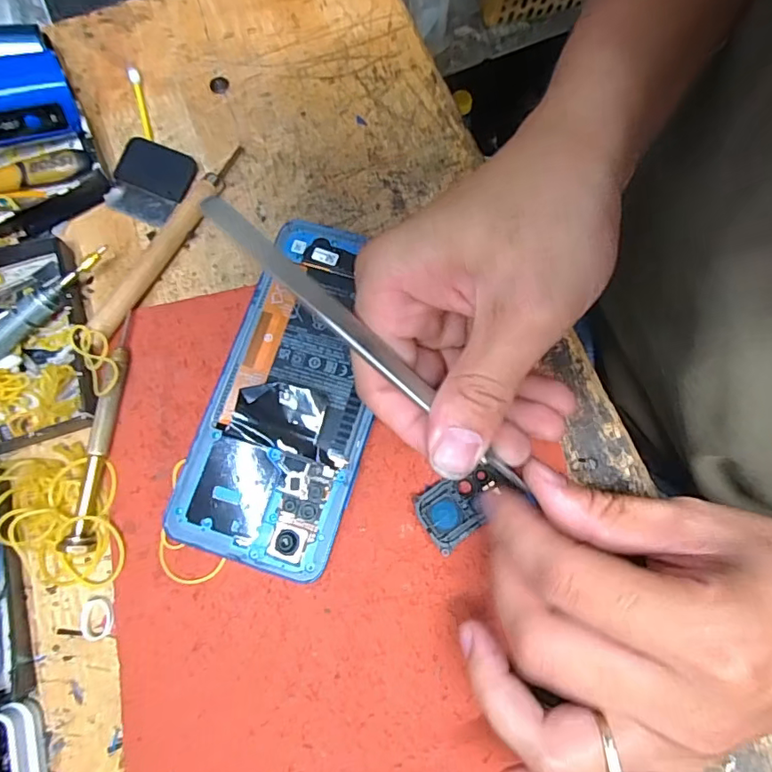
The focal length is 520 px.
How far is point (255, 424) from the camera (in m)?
0.23
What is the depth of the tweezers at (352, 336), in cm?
17.7
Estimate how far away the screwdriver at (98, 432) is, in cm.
23.3
